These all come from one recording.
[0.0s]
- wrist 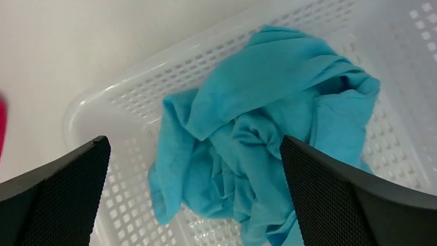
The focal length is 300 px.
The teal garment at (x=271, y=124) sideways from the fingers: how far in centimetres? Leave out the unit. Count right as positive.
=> +6.7
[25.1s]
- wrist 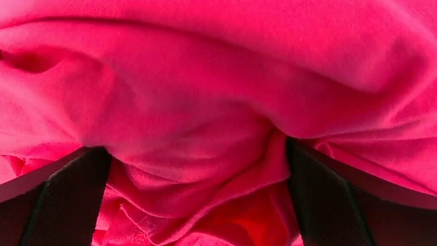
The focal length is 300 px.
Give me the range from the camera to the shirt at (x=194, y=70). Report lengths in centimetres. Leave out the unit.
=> 9.4
